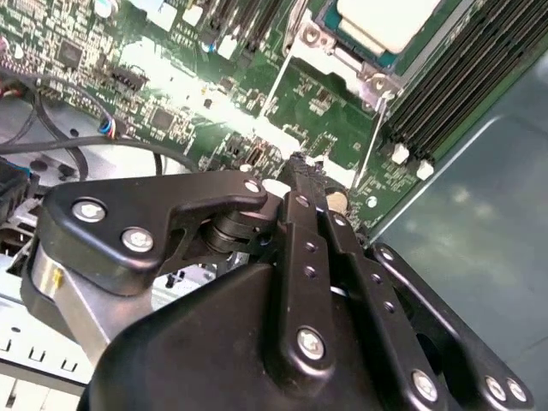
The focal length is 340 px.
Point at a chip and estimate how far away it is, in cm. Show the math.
Location: (69, 56)
Endpoints: (64, 65), (74, 45)
Size in the image = sqrt((74 - 64)^2 + (65 - 45)^2) = 22 px
True size: about 1.3 cm
Depth = focal length * true size / size in the image = 340 * 1.3 / 22 = 20.1 cm
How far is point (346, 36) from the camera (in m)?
0.17
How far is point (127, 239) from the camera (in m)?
0.07
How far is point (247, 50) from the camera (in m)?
0.17
